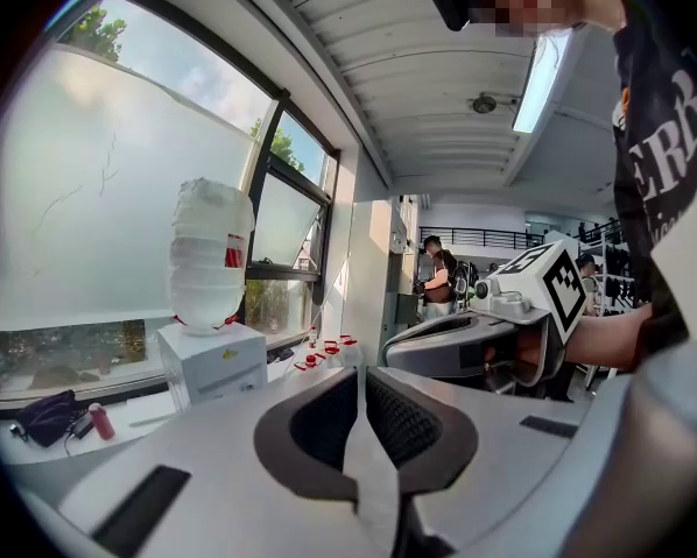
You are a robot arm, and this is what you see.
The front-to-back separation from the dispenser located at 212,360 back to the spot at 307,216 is 4.4 feet.
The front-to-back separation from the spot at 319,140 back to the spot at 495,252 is 12.4 feet.
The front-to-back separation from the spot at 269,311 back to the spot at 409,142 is 0.8 feet.
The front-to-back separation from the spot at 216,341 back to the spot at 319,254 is 4.6 feet.
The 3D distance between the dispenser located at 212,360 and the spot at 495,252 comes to 25.8 feet.
